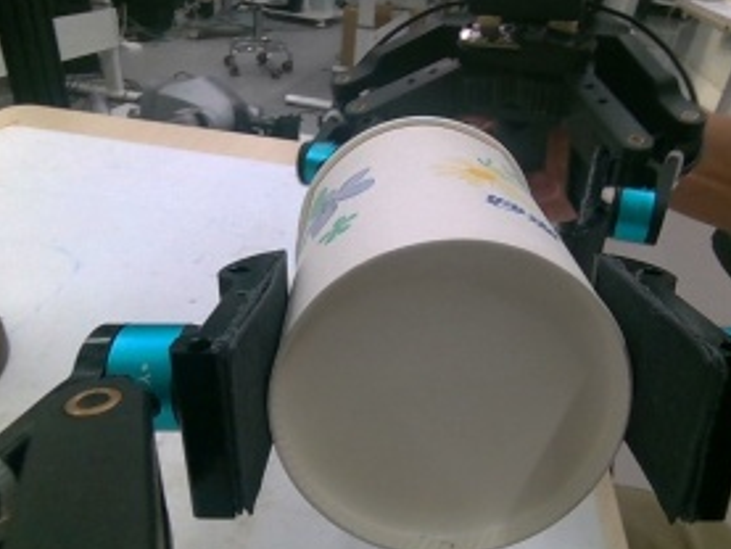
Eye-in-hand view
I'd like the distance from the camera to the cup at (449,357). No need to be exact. 0.08 m.
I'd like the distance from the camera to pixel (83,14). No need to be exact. 2.28 m.
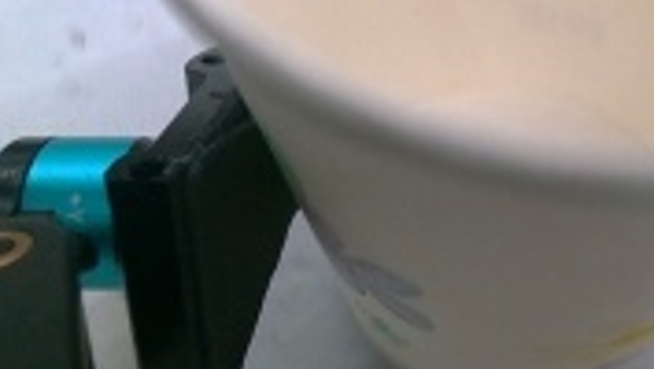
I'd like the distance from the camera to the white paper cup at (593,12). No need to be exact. 0.10 m.
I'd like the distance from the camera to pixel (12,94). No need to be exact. 0.15 m.
